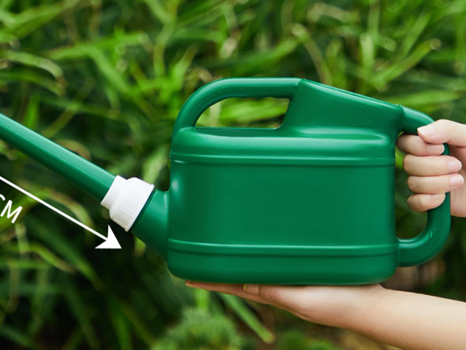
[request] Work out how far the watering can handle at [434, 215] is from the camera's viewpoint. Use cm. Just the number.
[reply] 100.4
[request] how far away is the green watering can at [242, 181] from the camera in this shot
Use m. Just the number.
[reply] 0.947
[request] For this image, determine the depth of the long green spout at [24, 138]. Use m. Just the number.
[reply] 0.983
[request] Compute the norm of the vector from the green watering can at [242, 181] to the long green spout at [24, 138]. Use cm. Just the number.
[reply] 20.3
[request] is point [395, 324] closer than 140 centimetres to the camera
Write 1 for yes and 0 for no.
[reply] 1
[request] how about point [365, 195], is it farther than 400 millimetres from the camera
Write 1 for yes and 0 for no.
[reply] 1
